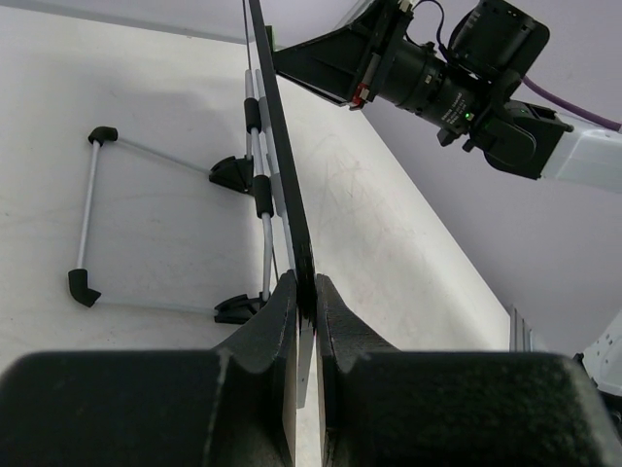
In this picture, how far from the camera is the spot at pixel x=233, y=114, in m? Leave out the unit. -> 0.471
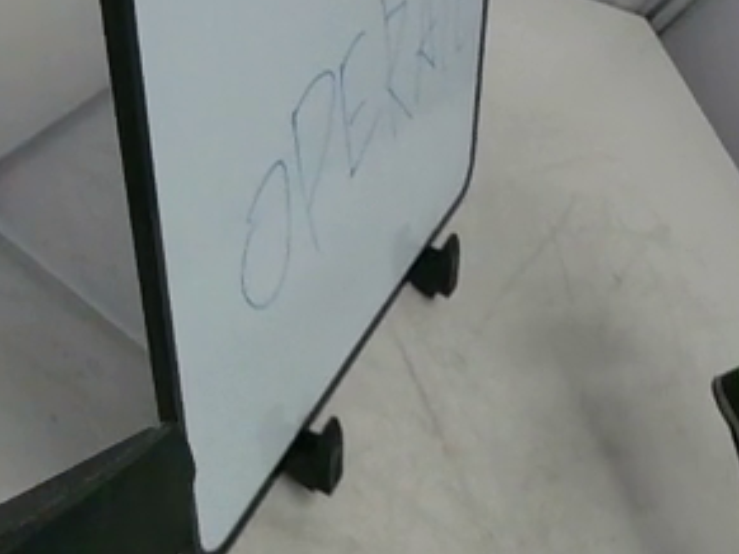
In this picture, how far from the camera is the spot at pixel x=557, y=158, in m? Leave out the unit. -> 0.675
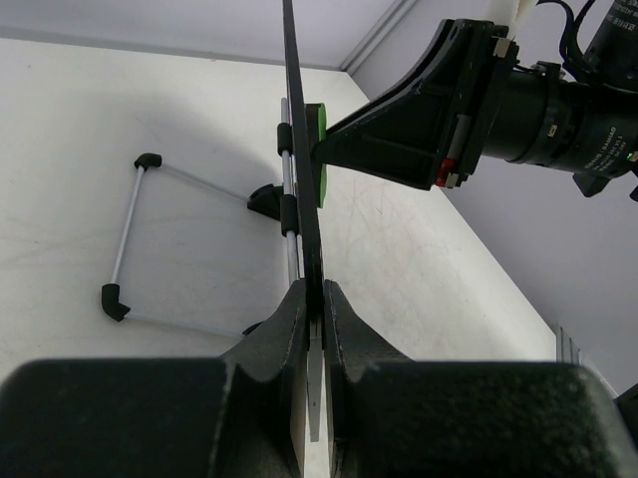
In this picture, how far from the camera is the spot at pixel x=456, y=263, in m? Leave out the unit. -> 0.660
